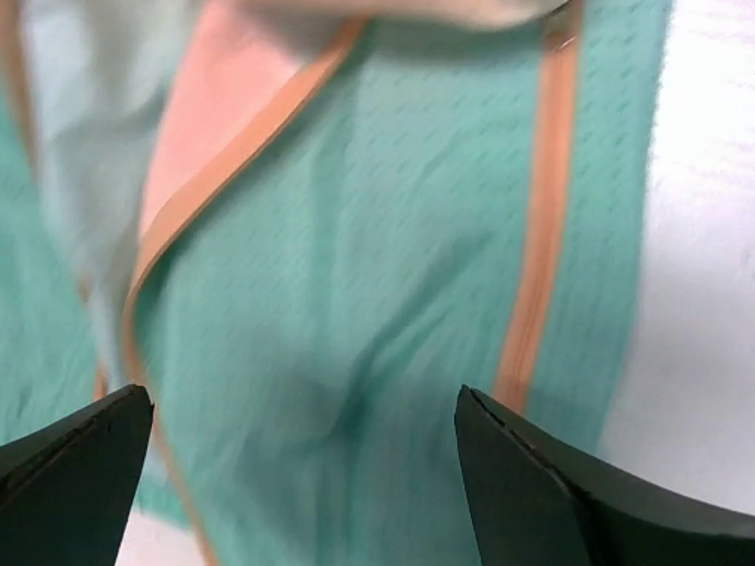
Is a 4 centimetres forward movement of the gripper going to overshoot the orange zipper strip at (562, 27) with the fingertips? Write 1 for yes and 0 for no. 0
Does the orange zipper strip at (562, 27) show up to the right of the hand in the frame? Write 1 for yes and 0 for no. 1
